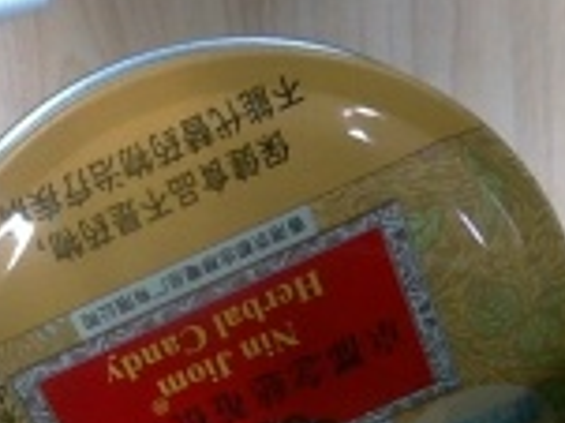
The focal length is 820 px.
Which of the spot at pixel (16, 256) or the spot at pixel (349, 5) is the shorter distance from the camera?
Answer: The spot at pixel (16, 256) and the spot at pixel (349, 5) differ in depth, and the closer of them is the spot at pixel (16, 256).
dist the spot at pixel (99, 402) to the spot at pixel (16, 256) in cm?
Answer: As the crow flies, the spot at pixel (99, 402) to the spot at pixel (16, 256) is 1.5 centimetres.
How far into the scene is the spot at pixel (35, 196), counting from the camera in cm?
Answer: The z-distance from the camera to the spot at pixel (35, 196) is 6.8 centimetres.
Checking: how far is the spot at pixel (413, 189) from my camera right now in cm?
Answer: The z-distance from the camera to the spot at pixel (413, 189) is 7.5 centimetres.
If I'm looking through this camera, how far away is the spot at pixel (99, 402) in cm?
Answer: Measured from the camera, the spot at pixel (99, 402) is 7.2 centimetres away.
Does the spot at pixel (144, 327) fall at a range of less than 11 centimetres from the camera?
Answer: Yep
